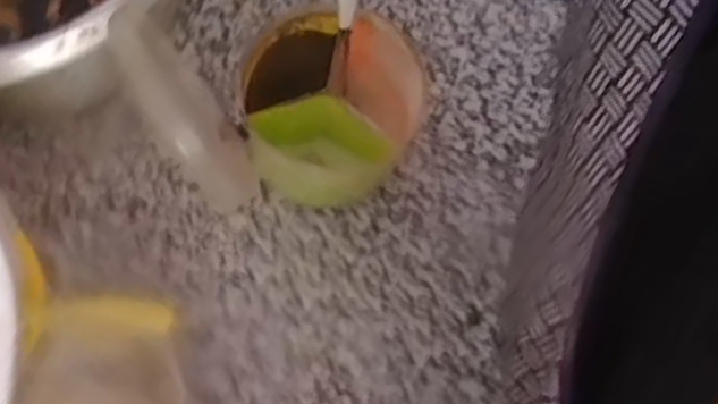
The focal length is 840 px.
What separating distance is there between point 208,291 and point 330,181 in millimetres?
113

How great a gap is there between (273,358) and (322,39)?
216 millimetres

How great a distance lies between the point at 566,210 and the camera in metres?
0.34

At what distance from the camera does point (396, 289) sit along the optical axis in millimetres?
583

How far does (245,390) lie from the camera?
0.55 metres

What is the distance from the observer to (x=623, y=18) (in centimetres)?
29.7

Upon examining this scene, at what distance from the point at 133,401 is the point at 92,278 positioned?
8.4cm

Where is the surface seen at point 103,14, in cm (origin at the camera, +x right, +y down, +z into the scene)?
(-13.7, -10.1, 43.9)

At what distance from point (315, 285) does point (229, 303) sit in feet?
0.20

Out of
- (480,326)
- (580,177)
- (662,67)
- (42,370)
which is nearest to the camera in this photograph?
(662,67)

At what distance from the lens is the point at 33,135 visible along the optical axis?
606mm

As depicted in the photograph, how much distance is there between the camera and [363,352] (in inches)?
22.38

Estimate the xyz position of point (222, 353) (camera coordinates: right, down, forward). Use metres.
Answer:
(-0.090, 0.100, 0.553)

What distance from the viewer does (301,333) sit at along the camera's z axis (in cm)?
56.8

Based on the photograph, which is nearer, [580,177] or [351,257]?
[580,177]

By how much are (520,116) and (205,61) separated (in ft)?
0.78

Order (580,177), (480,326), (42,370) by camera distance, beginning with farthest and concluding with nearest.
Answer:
(480,326) → (42,370) → (580,177)

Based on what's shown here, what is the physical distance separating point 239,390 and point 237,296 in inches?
2.40

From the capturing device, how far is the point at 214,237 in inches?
22.69

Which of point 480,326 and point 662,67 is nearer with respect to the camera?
point 662,67

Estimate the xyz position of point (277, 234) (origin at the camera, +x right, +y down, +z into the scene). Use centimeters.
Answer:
(-5.7, 2.2, 58.4)

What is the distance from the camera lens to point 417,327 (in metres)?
0.58

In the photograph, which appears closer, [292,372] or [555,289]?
[555,289]
